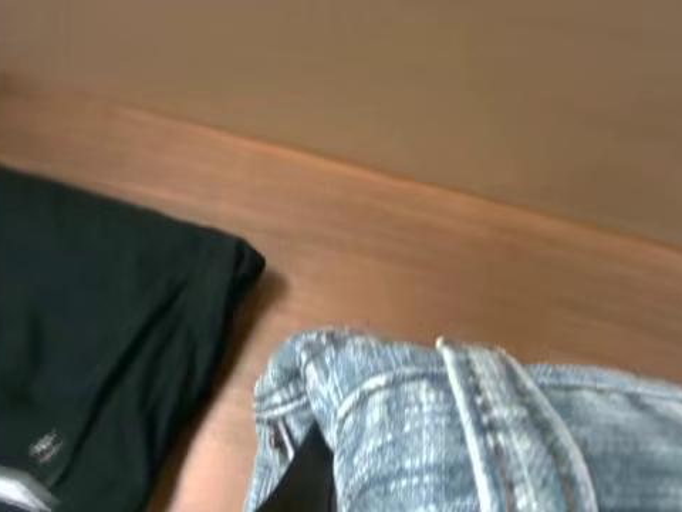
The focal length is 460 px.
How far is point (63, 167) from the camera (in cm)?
47.2
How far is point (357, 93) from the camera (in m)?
0.39
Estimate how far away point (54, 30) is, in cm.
44.4
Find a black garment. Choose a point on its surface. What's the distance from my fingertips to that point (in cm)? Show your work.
Where the fingertips would meet: at (365, 420), depth ≈ 9.5 cm
Black garment: at (80, 292), depth ≈ 34.9 cm
Ahead = object depth - fingertip depth = 34.9 - 9.5 = 25.4 cm
Right of the fingertips ≈ -22.0 cm
Down from the fingertips ≈ -0.7 cm
Total distance = √(ahead² + right² + down²) = √(25.4² + (-22.0)² + (-0.7)²) = 33.6 cm
